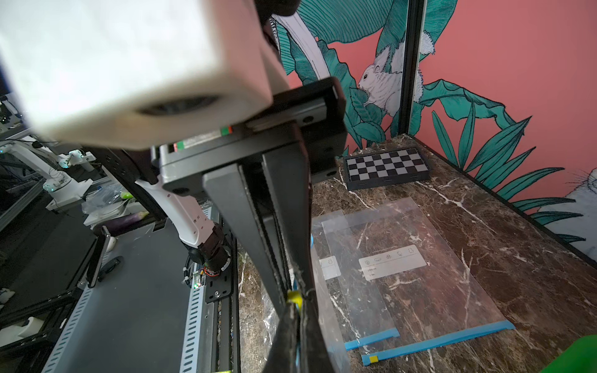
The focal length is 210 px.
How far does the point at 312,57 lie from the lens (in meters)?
0.64

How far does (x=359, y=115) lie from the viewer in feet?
2.57

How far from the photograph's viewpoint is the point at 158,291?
589 millimetres

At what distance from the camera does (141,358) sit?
47.8cm

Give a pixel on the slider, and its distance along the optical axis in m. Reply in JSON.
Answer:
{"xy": [294, 296], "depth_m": 0.094}

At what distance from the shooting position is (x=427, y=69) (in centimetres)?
66.1

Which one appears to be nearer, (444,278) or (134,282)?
(444,278)

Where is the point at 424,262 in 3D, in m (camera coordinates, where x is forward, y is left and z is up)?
(0.475, -0.293, -0.149)

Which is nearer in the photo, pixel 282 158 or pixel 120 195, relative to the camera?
pixel 282 158

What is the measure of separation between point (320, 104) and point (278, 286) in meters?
0.08

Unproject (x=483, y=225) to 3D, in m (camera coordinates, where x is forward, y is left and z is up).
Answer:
(0.498, -0.450, -0.075)

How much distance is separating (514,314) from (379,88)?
667 millimetres

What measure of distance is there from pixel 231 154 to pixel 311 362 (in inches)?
3.12

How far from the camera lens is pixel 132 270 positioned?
0.67 metres

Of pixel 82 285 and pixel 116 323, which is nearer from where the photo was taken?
pixel 116 323

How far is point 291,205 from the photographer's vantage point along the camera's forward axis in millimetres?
95

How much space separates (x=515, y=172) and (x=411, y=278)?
363mm

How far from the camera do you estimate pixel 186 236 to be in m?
0.47
